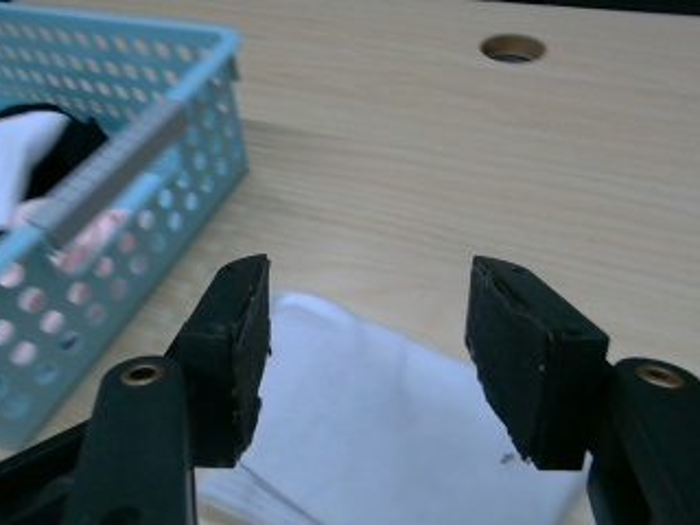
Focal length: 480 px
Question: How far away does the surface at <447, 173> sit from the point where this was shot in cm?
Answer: 28.3

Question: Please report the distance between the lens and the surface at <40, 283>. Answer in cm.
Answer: 16.6

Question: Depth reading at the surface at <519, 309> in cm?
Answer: 7.9

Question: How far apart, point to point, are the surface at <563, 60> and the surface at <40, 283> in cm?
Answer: 36.9

